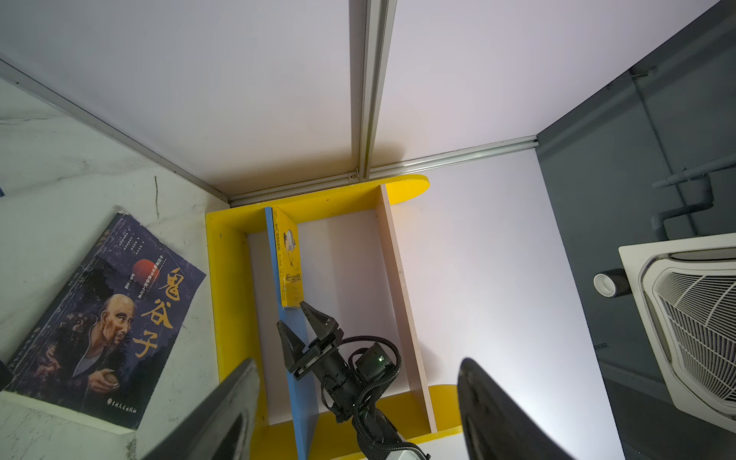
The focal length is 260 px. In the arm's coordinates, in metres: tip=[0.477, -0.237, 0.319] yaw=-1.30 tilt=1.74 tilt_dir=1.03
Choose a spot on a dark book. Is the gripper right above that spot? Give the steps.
Dark book: pixel (88, 361)
Spot straight below the gripper: left of the image
Error right in the image ≈ -0.045 m, after correcting for the viewing angle (in raw pixels, the point is right of the landing spot)
Error up in the image ≈ 0.194 m
Image right, in the arm's axes = (cos(yaw), sin(yaw)) = (cos(-1.30), sin(-1.30)) = (0.267, -0.964)
Image up, in the arm's axes = (-sin(yaw), cos(yaw)) = (0.964, 0.267)
Move = error right * image right + error up * image up = -0.045 * (0.267, -0.964) + 0.194 * (0.964, 0.267) = (0.175, 0.095) m
Target = tip + move = (0.477, -0.237) + (0.175, 0.095) = (0.652, -0.142) m
Distance to move = sqrt(0.175^2 + 0.095^2) = 0.199 m
Lined up (within 0.02 m)? 0.199 >= 0.02, so no
